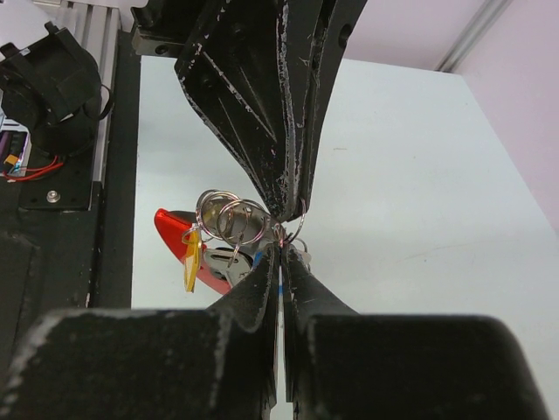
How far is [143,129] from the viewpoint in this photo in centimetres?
48.7

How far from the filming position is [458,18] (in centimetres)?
70.9

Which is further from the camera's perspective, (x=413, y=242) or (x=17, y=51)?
(x=413, y=242)

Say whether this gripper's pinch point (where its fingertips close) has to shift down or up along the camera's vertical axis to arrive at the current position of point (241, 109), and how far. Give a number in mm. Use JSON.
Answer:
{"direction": "up", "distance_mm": 63}

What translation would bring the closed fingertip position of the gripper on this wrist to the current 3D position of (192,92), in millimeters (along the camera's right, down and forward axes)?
(-42, -73, 11)

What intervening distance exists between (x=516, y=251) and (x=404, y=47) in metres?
0.489

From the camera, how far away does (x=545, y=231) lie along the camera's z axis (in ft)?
1.980

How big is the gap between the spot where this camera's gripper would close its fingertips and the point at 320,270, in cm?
30.9

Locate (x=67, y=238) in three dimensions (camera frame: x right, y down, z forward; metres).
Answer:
(-0.242, 0.029, 0.379)

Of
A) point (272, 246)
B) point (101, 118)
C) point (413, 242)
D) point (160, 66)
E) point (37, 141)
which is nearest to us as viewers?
point (272, 246)

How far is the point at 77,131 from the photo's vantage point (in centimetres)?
40.8

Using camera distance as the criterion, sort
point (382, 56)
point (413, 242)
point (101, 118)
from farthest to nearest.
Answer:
1. point (382, 56)
2. point (413, 242)
3. point (101, 118)

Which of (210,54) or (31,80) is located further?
(31,80)

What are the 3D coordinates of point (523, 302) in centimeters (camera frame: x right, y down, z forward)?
(36.2, 13.6, 50.9)

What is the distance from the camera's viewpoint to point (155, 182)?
44.9 centimetres

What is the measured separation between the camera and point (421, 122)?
2.198 ft

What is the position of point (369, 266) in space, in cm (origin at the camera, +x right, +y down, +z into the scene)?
(11.8, 7.5, 47.2)

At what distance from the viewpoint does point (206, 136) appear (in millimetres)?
510

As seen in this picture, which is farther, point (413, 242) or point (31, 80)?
point (413, 242)

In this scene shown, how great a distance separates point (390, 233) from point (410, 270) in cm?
6.1

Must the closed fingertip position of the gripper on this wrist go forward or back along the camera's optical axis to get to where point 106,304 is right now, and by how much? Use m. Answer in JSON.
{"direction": "forward", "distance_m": 0.210}

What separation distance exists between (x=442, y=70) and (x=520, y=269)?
1.652ft

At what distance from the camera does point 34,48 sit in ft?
1.039

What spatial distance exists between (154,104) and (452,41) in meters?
0.658

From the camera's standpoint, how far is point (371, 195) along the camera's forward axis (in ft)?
1.771

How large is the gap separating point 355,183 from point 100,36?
0.477 metres
